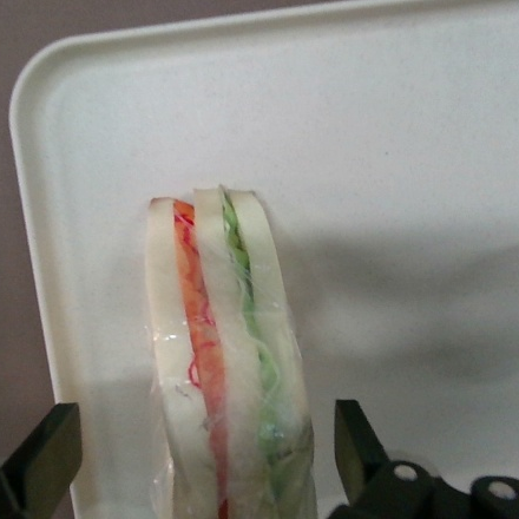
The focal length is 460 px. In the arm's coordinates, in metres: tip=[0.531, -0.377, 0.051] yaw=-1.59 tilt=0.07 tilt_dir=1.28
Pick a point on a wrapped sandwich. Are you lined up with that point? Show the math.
Wrapped sandwich: at (229, 355)
Going straight down, the gripper lands at: (204, 389)
Gap right in the image ≈ 0.010 m
Gap up in the image ≈ 0.018 m
Image right, in the arm's axes = (cos(yaw), sin(yaw)) = (cos(-1.59), sin(-1.59)) = (-0.019, -1.000)
Image up, in the arm's axes = (-sin(yaw), cos(yaw)) = (1.000, -0.019)
Move = gap right · image right + gap up · image up = 0.010 · (-0.019, -1.000) + 0.018 · (1.000, -0.019) = (0.018, -0.010) m
New position = tip + move = (0.531, -0.377) + (0.018, -0.010) = (0.549, -0.387) m
Length of the move = √(0.018² + (-0.010)²) = 0.021 m
Lined up (within 0.02 m)? 0.021 ≥ 0.02, so no
